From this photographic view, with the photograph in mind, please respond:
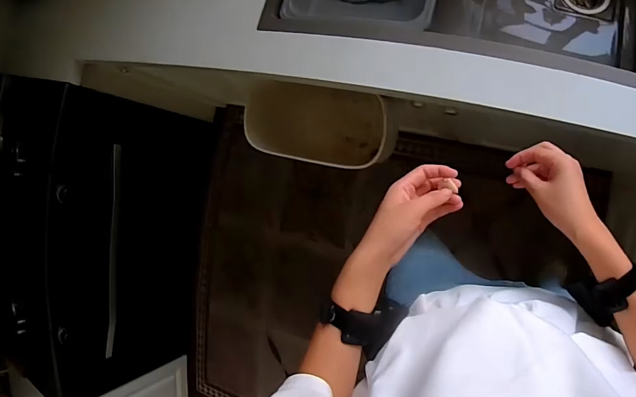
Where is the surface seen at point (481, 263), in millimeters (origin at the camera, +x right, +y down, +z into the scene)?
(494, 205, 1196)

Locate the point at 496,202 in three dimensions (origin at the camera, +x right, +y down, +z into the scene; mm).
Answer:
(512, 15, 1119)

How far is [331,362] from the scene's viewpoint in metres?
0.395

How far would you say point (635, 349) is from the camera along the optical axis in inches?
11.51

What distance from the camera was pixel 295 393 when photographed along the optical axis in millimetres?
371

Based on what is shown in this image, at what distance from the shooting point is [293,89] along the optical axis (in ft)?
3.106

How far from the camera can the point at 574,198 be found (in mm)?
355

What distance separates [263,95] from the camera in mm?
998

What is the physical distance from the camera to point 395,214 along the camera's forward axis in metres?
0.406

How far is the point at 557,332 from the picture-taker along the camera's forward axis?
30.0 centimetres

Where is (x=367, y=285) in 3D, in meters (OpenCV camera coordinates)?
(0.047, 0.086, 0.407)

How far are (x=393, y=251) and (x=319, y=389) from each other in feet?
0.514

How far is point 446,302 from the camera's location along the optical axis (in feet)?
1.398
